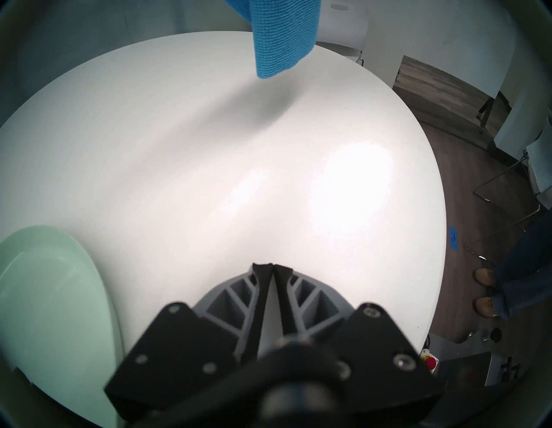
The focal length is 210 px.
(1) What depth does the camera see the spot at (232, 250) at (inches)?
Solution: The camera is 5.1 in from the spot at (232, 250).
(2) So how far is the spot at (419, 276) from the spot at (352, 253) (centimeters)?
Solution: About 4.4 cm, straight-line.
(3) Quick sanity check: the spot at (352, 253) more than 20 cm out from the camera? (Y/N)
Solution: N
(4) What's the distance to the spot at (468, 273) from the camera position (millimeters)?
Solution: The spot at (468, 273) sits about 875 mm away.
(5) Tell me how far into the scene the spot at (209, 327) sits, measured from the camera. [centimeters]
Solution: Maybe 6.6 cm.
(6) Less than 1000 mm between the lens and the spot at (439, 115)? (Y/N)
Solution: N
